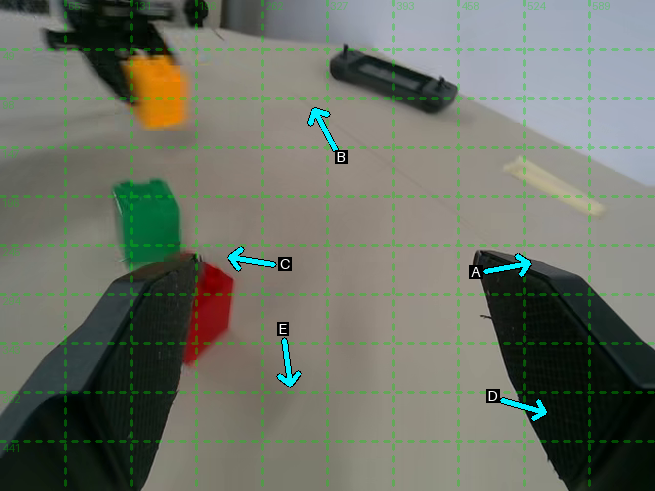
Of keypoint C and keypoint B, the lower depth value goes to keypoint C.
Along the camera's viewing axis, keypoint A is 8.5 cm out.
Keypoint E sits 19.8 cm from the camera.
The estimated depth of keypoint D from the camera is 7.3 cm.
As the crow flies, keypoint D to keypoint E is 14.2 cm.
